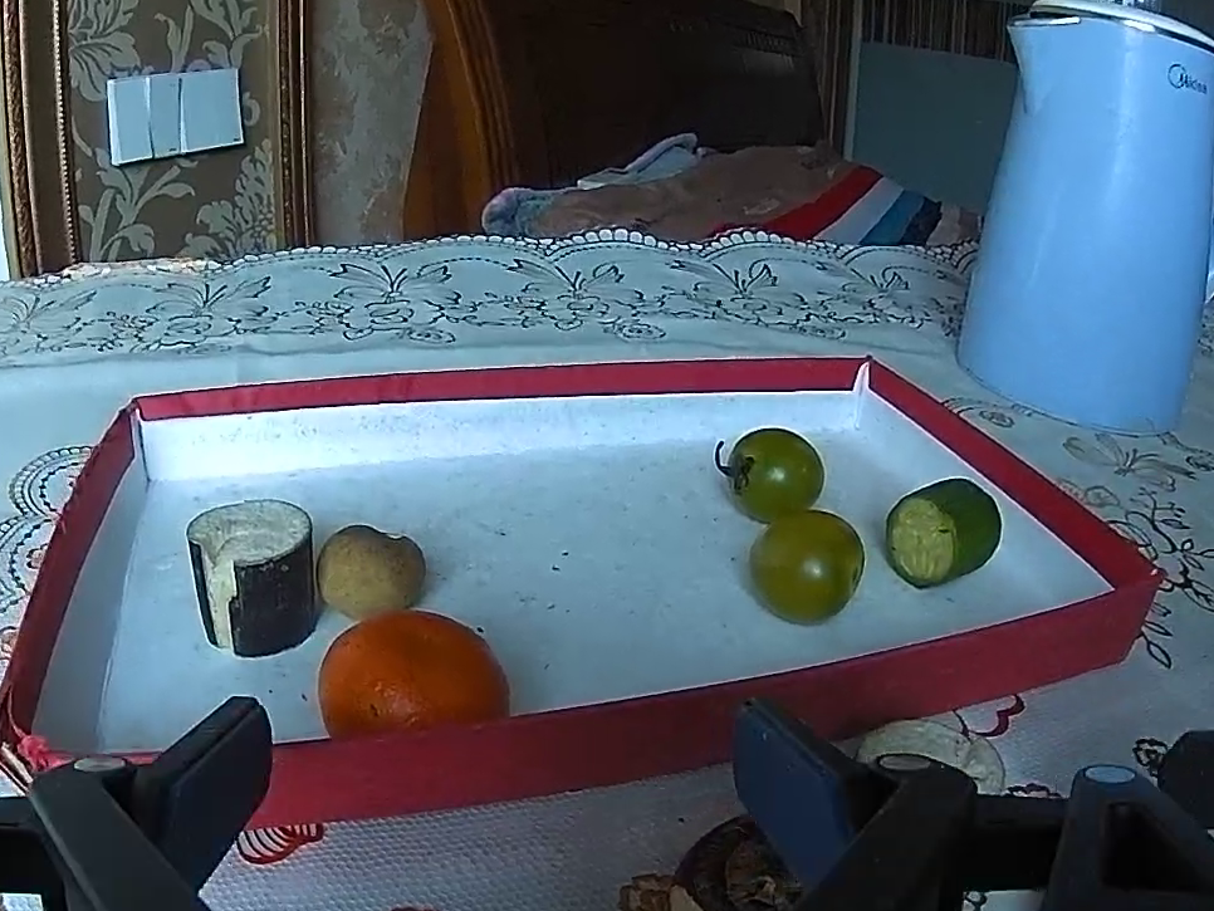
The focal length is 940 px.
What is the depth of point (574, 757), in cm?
20.0
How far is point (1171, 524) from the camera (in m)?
0.336
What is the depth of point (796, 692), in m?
0.206
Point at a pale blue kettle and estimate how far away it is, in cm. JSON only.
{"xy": [1125, 197], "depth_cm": 39.7}
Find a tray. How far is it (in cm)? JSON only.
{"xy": [566, 504], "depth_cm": 33.3}
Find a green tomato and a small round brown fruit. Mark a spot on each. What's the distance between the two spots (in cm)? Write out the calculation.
Green tomato: at (803, 561), depth ≈ 25.7 cm
Small round brown fruit: at (371, 572), depth ≈ 25.8 cm
Gap across the image ≈ 12.1 cm
Depth gap = 25.8 − 25.7 = 0.1 cm
Total distance = √(gap across the image² + depth gap²) = √(12.1² + 0.1²) = 12.1 cm
